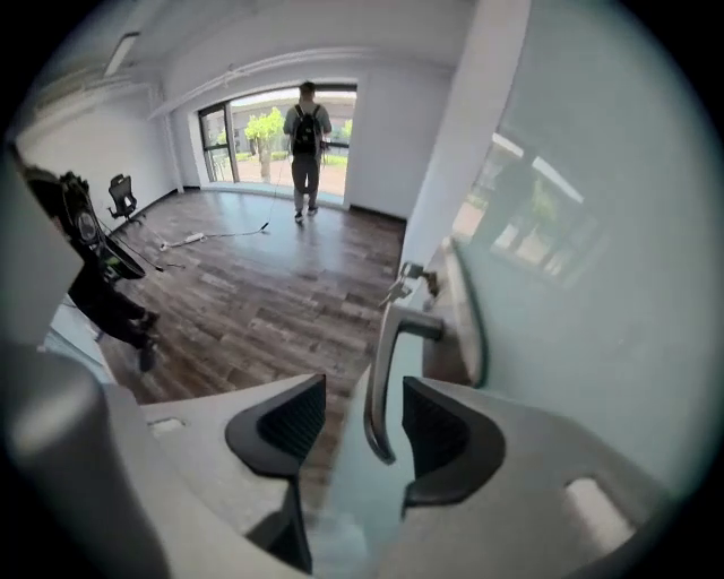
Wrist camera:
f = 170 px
Q1. depth check: the point at (223,287) beyond the point at (354,238)?
A1. No

Q2. depth check: the point at (279,328) beyond the point at (422,141)?
A2. No

Q3. depth check: the point at (319,252) beyond the point at (304,207)?
A3. No

Q4. I want to know how far the point at (255,158) is from the camera. Use meters.
A4. From the look of it, the point at (255,158) is 2.53 m from the camera.

